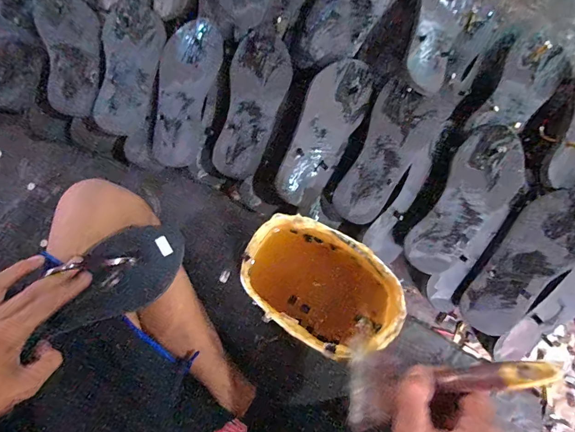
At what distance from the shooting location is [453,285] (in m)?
0.52

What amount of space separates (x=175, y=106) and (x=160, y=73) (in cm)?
6.1

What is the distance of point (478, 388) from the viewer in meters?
0.31

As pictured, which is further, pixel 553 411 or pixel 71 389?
pixel 553 411

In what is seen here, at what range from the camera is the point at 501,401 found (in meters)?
0.50

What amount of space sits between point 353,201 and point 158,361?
0.34 m

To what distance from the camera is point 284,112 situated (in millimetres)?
553

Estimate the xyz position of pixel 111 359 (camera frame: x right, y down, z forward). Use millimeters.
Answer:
(-203, 165, 408)

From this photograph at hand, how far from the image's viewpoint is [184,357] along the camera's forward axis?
456 millimetres

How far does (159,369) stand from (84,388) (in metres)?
0.08

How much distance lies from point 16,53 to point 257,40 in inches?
15.04

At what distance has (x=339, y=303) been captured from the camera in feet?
1.55

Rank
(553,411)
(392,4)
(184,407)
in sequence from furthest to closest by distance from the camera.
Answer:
(392,4) > (553,411) > (184,407)

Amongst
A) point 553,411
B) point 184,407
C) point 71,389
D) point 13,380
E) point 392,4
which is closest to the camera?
point 13,380

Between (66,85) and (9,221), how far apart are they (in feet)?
0.82

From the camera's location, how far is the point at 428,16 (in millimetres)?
553

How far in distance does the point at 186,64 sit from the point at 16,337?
443mm

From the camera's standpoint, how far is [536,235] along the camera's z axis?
0.51 metres

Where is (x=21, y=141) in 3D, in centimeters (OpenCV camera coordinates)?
(-44.8, -12.5, 60.1)

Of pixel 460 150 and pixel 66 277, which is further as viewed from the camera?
pixel 460 150

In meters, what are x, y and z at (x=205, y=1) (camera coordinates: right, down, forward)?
(-0.137, -0.355, 0.602)

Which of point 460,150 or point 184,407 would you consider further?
point 460,150

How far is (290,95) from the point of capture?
0.56 meters
